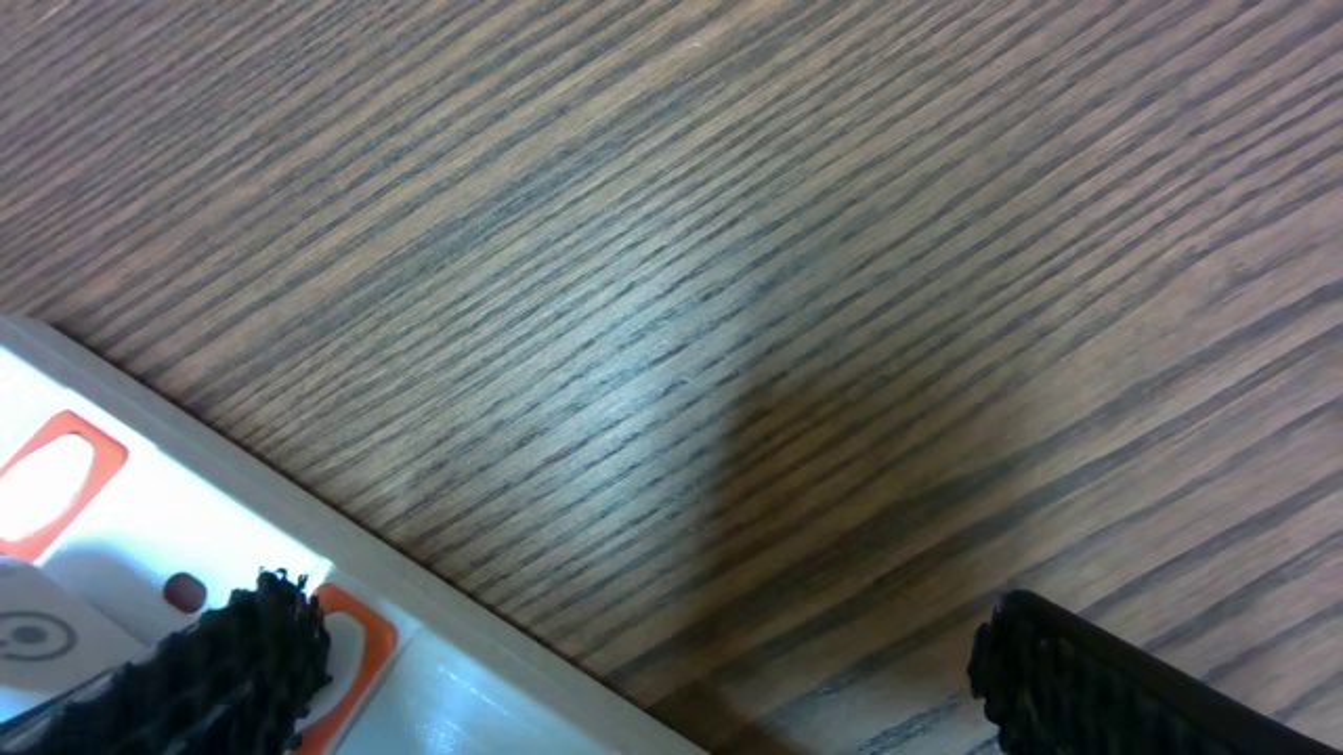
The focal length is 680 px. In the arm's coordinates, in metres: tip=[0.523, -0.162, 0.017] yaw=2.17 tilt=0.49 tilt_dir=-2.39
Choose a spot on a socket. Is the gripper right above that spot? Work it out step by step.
Socket: pixel (145, 577)
Spot straight below the gripper: (675, 585)
Gap right in the picture ≈ -0.078 m
Gap up in the picture ≈ 0.005 m
Picture right, in the arm's axes = (cos(yaw), sin(yaw)) = (cos(2.17), sin(2.17)) = (-0.564, 0.826)
Picture up, in the arm's axes = (-sin(yaw), cos(yaw)) = (-0.826, -0.564)
Move = gap right × picture right + gap up × picture up = -0.078 × (-0.564, 0.826) + 0.005 × (-0.826, -0.564) = (0.040, -0.067) m
New position = tip + move = (0.523, -0.162) + (0.040, -0.067) = (0.563, -0.229) m
Distance to move = √(0.040² + (-0.067)²) = 0.078 m
Lined up (within 0.02 m)? 0.078 ≥ 0.02, so no
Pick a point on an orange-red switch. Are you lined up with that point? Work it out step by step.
Orange-red switch: pixel (45, 472)
Spot straight below the gripper: (675, 585)
Gap right in the picture ≈ -0.098 m
Gap up in the picture ≈ 0.020 m
Picture right, in the arm's axes = (cos(yaw), sin(yaw)) = (cos(2.17), sin(2.17)) = (-0.564, 0.826)
Picture up, in the arm's axes = (-sin(yaw), cos(yaw)) = (-0.826, -0.564)
Move = gap right × picture right + gap up × picture up = -0.098 × (-0.564, 0.826) + 0.020 × (-0.826, -0.564) = (0.039, -0.092) m
New position = tip + move = (0.523, -0.162) + (0.039, -0.092) = (0.562, -0.254) m
Distance to move = √(0.039² + (-0.092)²) = 0.100 m
Lined up (within 0.02 m)? 0.100 ≥ 0.02, so no
